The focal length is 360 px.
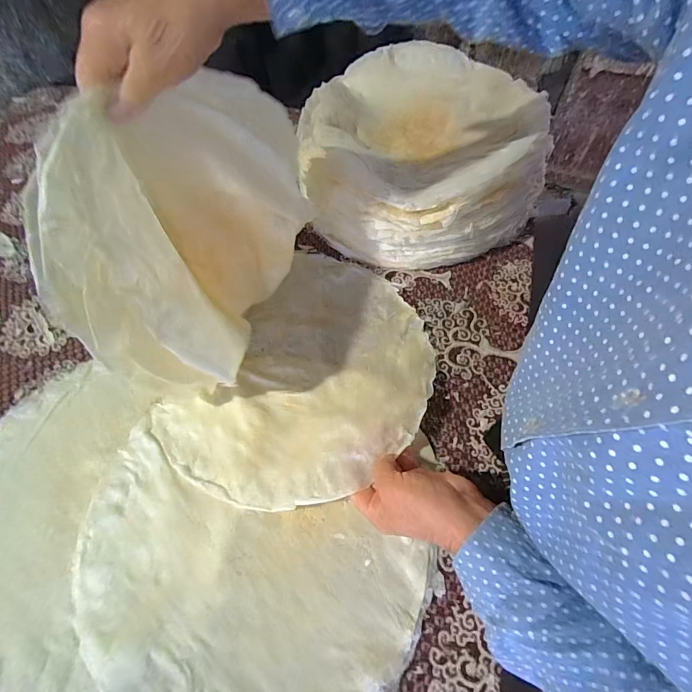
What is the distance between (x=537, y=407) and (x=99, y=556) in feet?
1.35

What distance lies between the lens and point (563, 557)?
221mm

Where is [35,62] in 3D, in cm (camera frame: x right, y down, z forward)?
(-72.5, -66.3, 84.1)

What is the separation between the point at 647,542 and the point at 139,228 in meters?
0.38

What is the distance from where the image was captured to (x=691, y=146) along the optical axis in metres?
0.16

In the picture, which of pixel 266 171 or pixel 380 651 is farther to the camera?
pixel 266 171

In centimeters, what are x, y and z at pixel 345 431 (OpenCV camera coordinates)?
(0.0, 9.1, 37.9)

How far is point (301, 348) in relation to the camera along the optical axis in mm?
456

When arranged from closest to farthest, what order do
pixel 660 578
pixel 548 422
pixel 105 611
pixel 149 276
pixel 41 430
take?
pixel 660 578, pixel 548 422, pixel 149 276, pixel 105 611, pixel 41 430

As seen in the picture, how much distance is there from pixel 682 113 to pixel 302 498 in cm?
36.5

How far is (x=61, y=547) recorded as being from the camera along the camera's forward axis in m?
0.35

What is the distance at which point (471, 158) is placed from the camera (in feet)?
1.56

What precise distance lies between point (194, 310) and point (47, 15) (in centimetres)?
103.5

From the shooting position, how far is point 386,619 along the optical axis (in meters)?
0.32

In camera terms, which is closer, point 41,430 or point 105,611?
point 105,611

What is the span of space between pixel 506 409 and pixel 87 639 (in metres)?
0.41

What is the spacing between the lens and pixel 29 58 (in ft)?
2.72

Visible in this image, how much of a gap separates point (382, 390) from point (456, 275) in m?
0.22

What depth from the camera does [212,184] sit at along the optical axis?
345 millimetres

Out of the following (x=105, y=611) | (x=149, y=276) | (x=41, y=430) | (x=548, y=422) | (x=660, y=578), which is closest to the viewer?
(x=660, y=578)

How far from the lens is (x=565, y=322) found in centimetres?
23.0

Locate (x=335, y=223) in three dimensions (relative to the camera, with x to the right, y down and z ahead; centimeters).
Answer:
(-1.5, -17.4, 51.0)

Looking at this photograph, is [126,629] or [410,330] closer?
[126,629]
